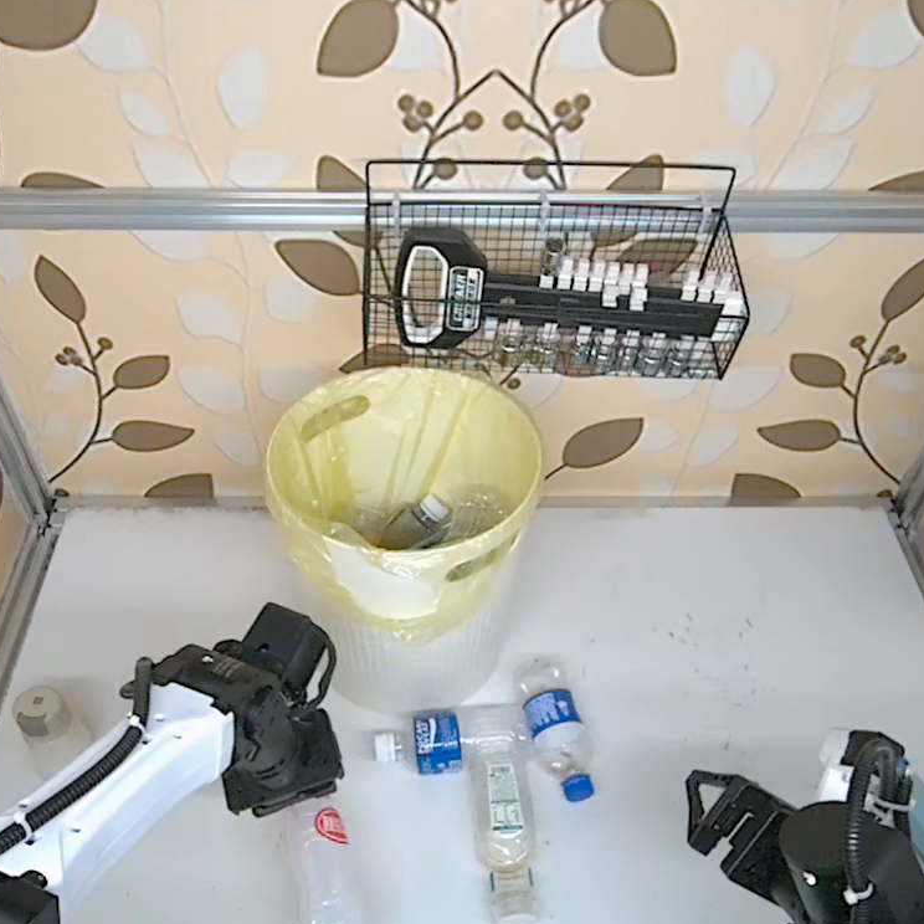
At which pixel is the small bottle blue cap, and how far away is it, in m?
(554, 720), 0.955 m
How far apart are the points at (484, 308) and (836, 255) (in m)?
0.417
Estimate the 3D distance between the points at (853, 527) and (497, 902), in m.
0.719
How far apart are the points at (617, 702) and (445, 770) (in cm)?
22.3
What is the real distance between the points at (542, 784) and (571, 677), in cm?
12.8
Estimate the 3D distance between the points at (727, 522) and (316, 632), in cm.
71.8
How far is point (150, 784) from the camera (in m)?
0.532
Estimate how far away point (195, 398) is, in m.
1.129
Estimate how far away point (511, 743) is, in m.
0.943
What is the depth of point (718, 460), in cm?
120.9
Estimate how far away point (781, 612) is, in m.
1.107
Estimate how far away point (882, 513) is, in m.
1.217
